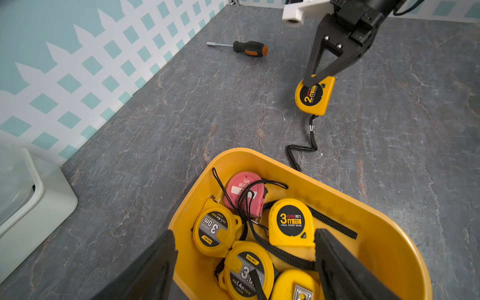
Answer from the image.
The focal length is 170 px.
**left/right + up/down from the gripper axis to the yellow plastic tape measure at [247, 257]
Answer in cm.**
right: 0.6 cm, down: 11.0 cm

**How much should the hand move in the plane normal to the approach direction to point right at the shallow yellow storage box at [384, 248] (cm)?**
right: 15.1 cm, down: 8.5 cm

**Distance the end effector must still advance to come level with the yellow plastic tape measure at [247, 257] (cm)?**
approx. 5.7 cm

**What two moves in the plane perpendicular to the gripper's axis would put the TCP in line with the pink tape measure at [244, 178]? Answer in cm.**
right: 0.3 cm, down: 7.0 cm

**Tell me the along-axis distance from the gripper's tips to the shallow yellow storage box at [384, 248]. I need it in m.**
approx. 0.051 m

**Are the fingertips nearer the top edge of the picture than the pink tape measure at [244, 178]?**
no

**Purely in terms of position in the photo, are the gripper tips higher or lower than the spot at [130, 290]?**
higher

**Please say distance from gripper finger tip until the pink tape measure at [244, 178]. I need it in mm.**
approx. 160 mm

